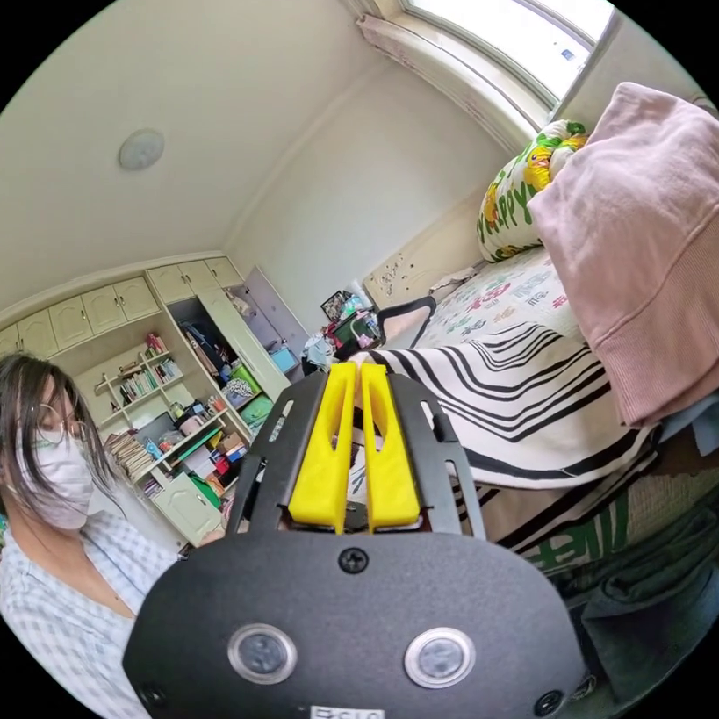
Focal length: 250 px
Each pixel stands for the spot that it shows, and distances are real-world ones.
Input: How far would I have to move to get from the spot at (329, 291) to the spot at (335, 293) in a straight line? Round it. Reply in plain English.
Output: I get 0.1 m.
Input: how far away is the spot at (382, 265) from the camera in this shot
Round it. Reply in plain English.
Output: 2.4 m or so.
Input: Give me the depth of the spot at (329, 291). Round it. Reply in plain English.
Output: That's 2.8 m.
